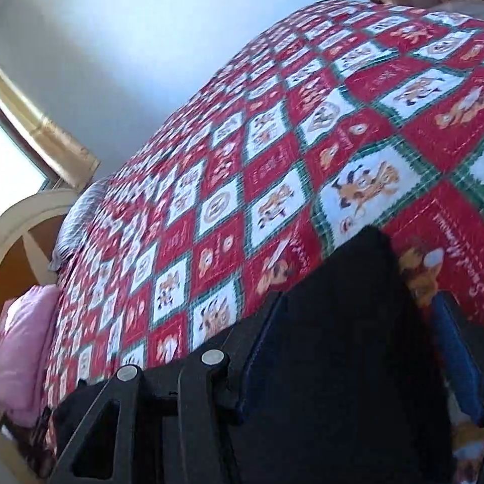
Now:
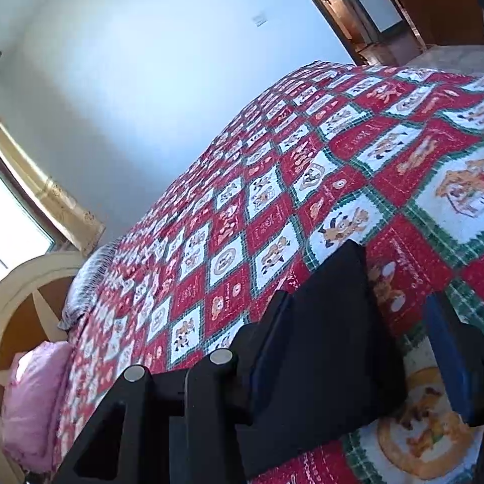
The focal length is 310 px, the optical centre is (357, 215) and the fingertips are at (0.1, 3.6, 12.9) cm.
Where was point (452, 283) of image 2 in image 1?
out of view
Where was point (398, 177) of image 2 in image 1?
[439, 131]
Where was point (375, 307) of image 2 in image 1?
[414, 310]
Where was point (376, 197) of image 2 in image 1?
[409, 152]
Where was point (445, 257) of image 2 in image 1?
out of view
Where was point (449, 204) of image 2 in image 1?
out of view
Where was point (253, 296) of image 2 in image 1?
[247, 255]
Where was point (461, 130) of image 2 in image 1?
out of view
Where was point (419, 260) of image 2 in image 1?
[481, 256]
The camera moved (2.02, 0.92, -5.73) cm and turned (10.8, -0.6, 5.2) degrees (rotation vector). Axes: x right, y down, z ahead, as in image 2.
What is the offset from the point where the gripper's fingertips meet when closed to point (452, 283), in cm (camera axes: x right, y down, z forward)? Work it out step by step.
Same point in image 1: out of view, so can't triangulate
Depth ≈ 14.4 cm
Right of the camera ≈ 4.7 cm
Down from the camera ≈ 3.3 cm
From the fingertips = (right, down, depth) - fingertips = (4.7, 3.3, 14.4) - (0.1, 3.6, 12.9) = (4.6, -0.3, 1.5) cm
Is that point where the fingertips would close? no
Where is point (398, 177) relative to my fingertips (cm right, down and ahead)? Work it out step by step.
Same point in image 1: (439, 131)
Lens distortion: small
With the camera's turn undone = (439, 131) rotated by (-10.8, 0.6, -5.2) degrees = (435, 184)
Disparity in x = 435 - 398 = 37 px
Pixels from centre = 435 - 357 = 78 px
Depth = (focal length · move right - pixels from centre · move ahead) / disparity = (310 · 2.02 - 78 · (-5.73)) / 37 = (626.2 - (-446.94)) / 37 = 1073.14 / 37 = 29.0 cm
Right of the camera ≈ 4.0 cm
Down from the camera ≈ -3.6 cm
From the fingertips = (right, down, depth) - fingertips = (4.0, -3.6, 29.0) - (0.1, 3.6, 12.9) = (3.9, -7.2, 16.1) cm
Is that point where the fingertips would close? no
